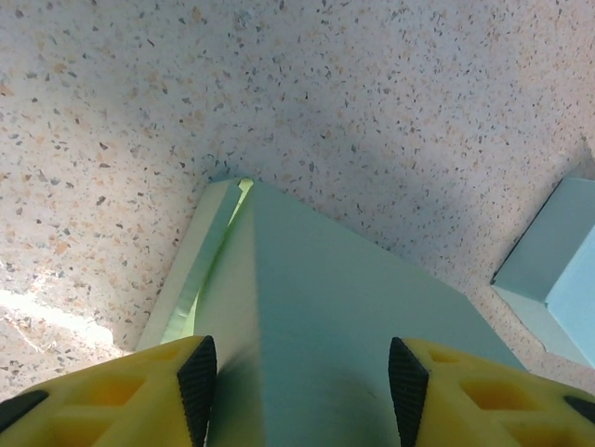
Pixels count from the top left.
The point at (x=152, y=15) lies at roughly 0.136 meters from the camera.
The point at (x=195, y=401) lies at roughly 0.077 meters from the camera.
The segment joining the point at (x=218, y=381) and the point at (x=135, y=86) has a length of 0.114 meters.
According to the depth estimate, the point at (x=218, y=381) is 0.093 meters from the camera.
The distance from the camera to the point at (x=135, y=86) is 0.140 meters.
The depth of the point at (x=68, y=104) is 0.132 meters.
